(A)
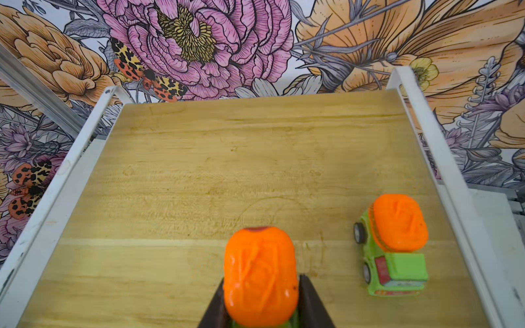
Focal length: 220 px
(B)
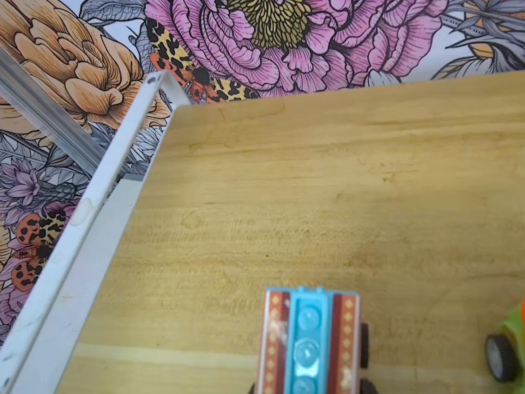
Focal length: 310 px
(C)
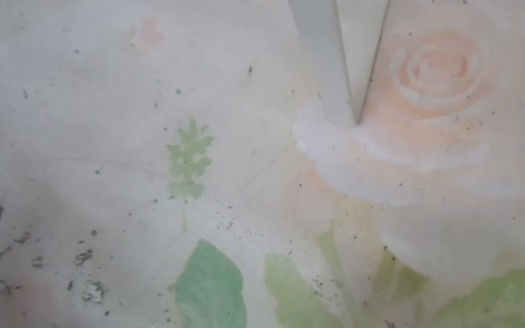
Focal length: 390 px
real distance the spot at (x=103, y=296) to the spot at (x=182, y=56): 108 mm
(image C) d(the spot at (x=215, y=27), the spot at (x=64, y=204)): 105 mm
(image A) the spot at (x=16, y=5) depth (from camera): 407 mm
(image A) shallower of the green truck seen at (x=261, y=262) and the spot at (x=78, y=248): the green truck seen at (x=261, y=262)
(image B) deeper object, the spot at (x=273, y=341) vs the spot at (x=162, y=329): the spot at (x=162, y=329)
